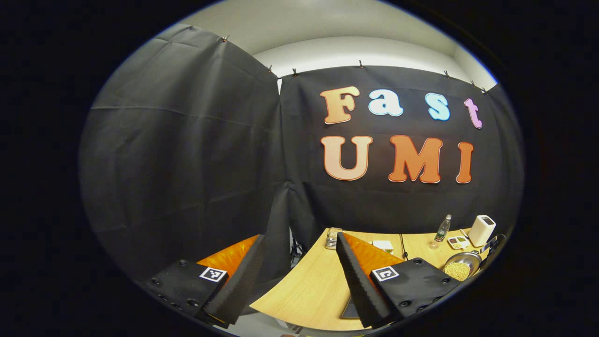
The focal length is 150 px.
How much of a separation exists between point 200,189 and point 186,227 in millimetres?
186

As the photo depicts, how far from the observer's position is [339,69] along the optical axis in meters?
0.753

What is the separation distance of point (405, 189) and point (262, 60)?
1.590 m

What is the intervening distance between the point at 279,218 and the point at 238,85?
92.2 centimetres

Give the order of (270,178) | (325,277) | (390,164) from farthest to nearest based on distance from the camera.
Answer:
(270,178) → (390,164) → (325,277)

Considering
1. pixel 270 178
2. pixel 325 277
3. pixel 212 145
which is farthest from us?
pixel 270 178

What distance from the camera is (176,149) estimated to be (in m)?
0.391

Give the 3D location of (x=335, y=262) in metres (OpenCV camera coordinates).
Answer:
(0.118, 0.366, 0.426)

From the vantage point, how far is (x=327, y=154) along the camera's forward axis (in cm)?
83.3

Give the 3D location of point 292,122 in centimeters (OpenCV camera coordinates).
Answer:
(-5.9, -35.7, 92.5)

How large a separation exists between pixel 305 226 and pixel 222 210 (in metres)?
0.606

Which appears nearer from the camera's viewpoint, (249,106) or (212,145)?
(212,145)

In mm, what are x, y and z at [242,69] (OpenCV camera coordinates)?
(-335, -652, 604)

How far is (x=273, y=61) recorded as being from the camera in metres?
0.941

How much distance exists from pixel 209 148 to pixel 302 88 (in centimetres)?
74.2

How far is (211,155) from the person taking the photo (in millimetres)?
533

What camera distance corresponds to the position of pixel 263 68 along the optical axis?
760 mm

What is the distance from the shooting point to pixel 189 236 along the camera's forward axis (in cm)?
40.5

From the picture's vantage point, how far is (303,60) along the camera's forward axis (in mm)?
876

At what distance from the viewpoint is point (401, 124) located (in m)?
0.640

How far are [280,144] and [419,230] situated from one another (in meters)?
1.105

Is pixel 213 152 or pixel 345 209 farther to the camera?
pixel 345 209
